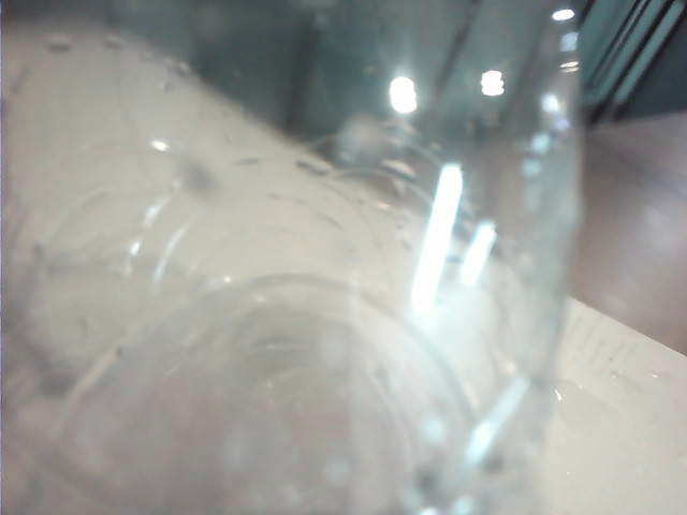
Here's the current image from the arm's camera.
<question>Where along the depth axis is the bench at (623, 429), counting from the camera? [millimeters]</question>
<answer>~266 mm.</answer>
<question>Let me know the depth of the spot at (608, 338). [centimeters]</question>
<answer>~33.1 cm.</answer>
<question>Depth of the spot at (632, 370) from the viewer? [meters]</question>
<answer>~0.312 m.</answer>
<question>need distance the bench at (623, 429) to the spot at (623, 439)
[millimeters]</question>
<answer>~7 mm.</answer>
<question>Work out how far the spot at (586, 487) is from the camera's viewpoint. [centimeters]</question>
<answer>~22.8 cm.</answer>
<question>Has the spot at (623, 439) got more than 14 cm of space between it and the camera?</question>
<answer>Yes.</answer>
